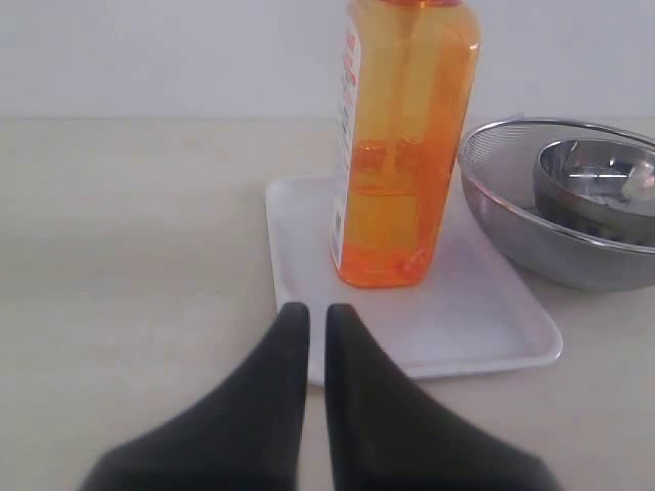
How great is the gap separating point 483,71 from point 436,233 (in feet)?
1.264

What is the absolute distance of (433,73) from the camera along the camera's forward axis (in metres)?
0.299

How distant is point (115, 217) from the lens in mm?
470

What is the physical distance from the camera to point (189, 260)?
42.2cm

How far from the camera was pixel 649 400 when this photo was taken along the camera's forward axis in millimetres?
326

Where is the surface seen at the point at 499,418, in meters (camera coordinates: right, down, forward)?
(0.107, 0.120, 0.310)

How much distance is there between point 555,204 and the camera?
1.366 ft

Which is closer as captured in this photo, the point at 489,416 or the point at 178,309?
the point at 489,416

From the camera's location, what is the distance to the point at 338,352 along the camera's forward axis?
9.2cm

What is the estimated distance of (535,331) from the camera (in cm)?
36.5

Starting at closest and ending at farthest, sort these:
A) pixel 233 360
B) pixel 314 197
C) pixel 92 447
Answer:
1. pixel 92 447
2. pixel 233 360
3. pixel 314 197

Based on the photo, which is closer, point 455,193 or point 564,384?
point 564,384

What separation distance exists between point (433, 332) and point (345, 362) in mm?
292

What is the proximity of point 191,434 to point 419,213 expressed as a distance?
31.1cm

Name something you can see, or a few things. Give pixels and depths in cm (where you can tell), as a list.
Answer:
- white tray [481,318]: 37.7 cm
- mesh strainer [512,226]
- smaller steel bowl [594,184]: 47.2 cm
- orange soap bottle [404,153]: 33.0 cm

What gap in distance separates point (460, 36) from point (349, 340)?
9.51 inches

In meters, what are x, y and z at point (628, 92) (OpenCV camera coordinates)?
(0.425, -0.182, 0.711)

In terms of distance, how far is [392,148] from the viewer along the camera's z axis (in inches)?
12.91
